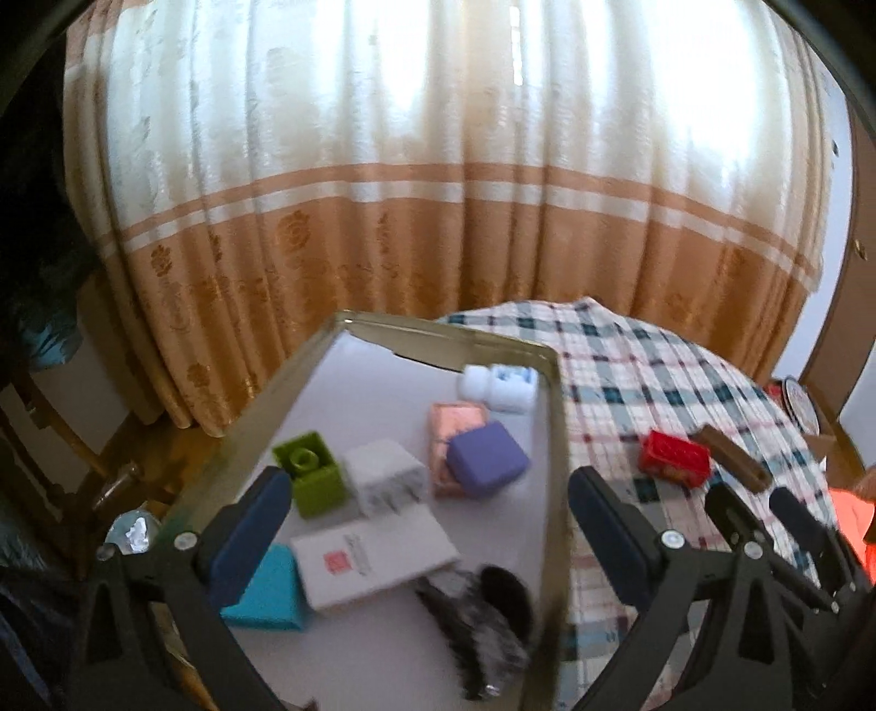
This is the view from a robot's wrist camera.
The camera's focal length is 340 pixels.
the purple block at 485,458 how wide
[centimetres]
4.2 centimetres
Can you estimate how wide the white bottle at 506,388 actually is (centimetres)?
3.5 centimetres
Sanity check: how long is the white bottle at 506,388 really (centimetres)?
6.0 centimetres
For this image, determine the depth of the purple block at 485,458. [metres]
0.186 metres
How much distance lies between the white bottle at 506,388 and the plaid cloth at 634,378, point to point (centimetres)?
17.0 centimetres
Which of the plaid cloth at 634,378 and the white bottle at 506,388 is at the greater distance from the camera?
the plaid cloth
